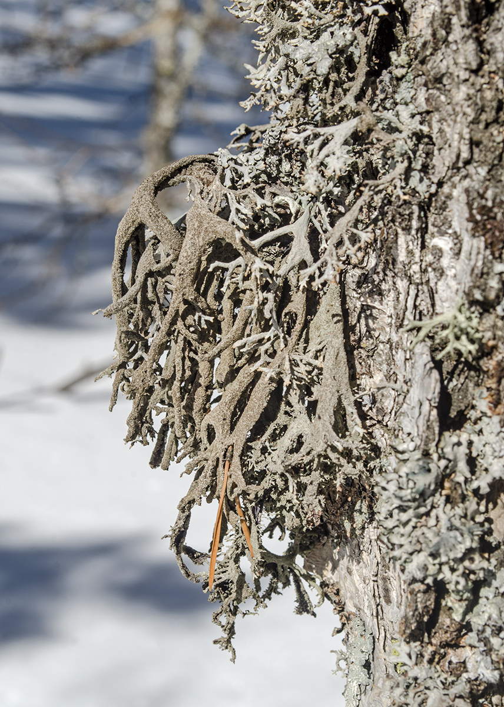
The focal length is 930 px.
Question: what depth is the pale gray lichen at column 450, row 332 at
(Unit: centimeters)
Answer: Approx. 17.2 cm

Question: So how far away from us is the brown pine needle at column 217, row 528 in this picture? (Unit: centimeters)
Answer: Approx. 20.5 cm

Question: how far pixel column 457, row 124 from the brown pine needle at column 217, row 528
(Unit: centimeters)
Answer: Approx. 9.9 cm

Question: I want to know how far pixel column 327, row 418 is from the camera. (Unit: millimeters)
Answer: Approx. 188 mm

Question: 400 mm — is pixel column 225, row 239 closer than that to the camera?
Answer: Yep

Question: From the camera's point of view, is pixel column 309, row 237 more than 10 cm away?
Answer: Yep

